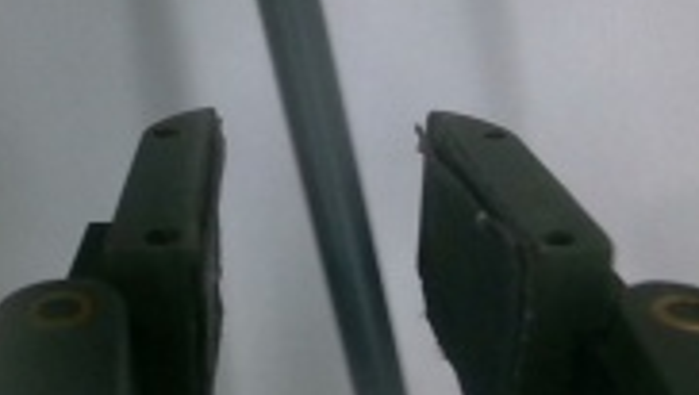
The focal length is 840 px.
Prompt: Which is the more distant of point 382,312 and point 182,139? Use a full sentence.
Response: Between point 382,312 and point 182,139, the greater distance from the camera belongs to point 382,312.

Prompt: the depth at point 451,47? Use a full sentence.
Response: Along the camera's viewing axis, point 451,47 is 0.165 m out.

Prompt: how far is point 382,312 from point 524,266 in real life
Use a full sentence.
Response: The distance from point 524,266 to point 382,312 is 0.083 m.

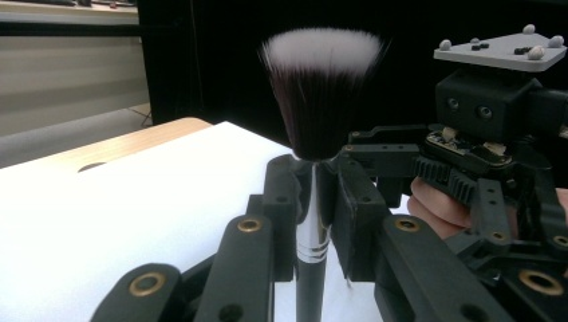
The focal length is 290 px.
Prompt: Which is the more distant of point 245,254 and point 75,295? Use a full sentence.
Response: Between point 245,254 and point 75,295, the greater distance from the camera belongs to point 75,295.

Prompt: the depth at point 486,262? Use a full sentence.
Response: Along the camera's viewing axis, point 486,262 is 0.114 m out.

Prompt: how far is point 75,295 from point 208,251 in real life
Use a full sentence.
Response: The distance from point 208,251 to point 75,295 is 0.113 m.

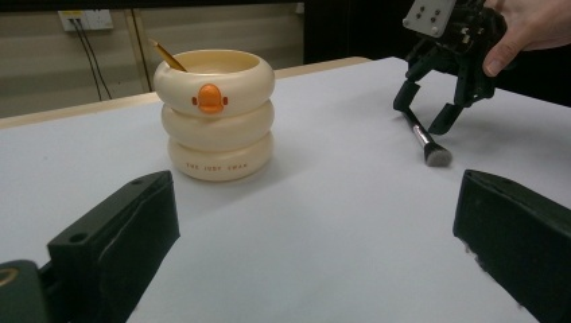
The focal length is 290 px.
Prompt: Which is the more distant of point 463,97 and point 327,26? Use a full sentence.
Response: Between point 463,97 and point 327,26, the greater distance from the camera belongs to point 327,26.

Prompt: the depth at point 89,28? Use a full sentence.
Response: Along the camera's viewing axis, point 89,28 is 1.166 m out.

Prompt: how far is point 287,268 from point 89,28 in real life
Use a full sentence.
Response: The distance from point 89,28 to point 287,268 is 1.389 m.

